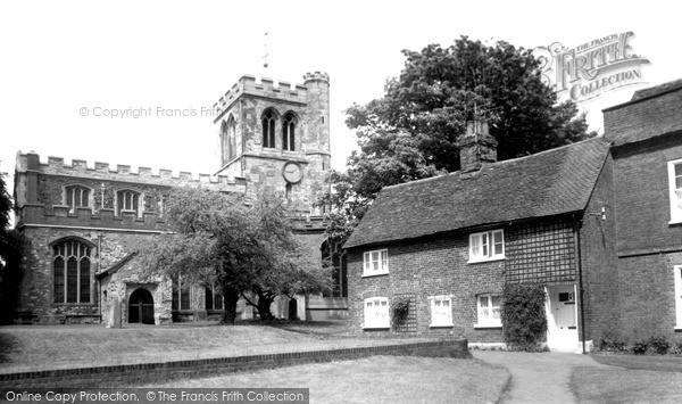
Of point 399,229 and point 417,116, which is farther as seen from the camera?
point 417,116

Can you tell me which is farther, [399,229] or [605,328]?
[399,229]

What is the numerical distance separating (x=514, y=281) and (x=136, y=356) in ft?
44.9

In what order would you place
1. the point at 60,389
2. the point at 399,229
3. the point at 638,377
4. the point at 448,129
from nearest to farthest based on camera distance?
the point at 60,389
the point at 638,377
the point at 399,229
the point at 448,129

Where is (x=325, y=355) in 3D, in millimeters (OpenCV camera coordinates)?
(-335, 3349, 16141)

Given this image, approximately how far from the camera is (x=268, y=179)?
216 ft

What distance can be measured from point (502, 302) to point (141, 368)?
50.5ft

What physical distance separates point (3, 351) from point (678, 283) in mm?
19211

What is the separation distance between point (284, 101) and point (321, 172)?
7.29 m

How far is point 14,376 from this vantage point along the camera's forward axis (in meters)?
11.3

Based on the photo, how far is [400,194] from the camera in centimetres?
3331

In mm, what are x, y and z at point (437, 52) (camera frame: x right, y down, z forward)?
(5613, -8702, 43219)

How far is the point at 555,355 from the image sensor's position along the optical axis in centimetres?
2244

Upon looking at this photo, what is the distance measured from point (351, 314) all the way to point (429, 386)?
1797cm

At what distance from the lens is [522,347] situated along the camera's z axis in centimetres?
2427

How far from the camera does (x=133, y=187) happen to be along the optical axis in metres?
56.3

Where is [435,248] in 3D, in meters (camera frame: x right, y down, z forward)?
(3.64, 1.79, 28.34)

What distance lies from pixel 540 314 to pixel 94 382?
16069mm

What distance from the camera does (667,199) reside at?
2292cm

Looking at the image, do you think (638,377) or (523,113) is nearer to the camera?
(638,377)

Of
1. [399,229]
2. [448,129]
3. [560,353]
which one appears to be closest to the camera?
[560,353]

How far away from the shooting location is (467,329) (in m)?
26.7

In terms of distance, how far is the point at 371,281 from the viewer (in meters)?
31.1
